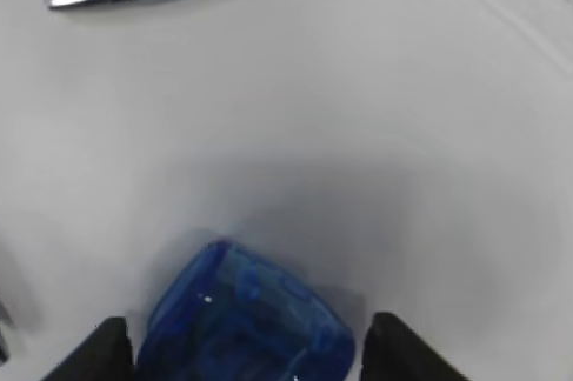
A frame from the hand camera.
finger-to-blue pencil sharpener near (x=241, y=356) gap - 1.1 cm
